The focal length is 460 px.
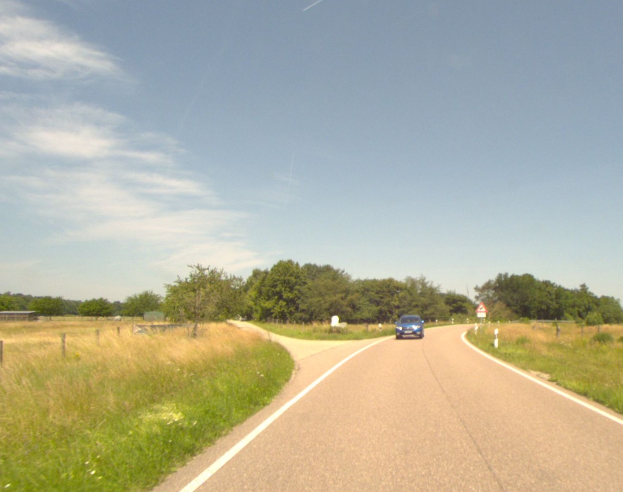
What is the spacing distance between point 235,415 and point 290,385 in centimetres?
394

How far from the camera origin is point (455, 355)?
17966 mm

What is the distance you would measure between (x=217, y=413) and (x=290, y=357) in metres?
11.4

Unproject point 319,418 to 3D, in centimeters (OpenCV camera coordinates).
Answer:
(14, 285, 734)

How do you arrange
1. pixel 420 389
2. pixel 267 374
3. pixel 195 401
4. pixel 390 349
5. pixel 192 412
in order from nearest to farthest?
pixel 192 412, pixel 195 401, pixel 420 389, pixel 267 374, pixel 390 349

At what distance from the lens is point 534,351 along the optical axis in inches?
723

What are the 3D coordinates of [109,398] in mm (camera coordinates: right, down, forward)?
(-3334, 2604, 8148)

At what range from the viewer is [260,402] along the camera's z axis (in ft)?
29.0

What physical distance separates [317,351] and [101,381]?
12.4 metres

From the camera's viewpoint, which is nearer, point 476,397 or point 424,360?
point 476,397

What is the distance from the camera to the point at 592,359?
18.3 meters

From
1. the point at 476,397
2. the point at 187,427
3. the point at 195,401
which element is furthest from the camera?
the point at 476,397

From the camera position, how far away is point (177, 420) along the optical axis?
23.0ft

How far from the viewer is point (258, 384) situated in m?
9.29

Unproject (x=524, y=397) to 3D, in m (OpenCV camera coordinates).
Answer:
(4.34, 3.05, 8.39)

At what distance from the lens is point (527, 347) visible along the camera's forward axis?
19.7 meters

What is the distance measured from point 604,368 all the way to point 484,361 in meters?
4.39

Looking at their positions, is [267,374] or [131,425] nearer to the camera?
[131,425]

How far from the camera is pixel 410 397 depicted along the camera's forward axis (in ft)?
28.4

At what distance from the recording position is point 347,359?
1710cm

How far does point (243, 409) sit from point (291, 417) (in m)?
0.88

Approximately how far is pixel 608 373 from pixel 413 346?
1079cm

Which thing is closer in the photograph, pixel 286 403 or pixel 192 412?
pixel 192 412
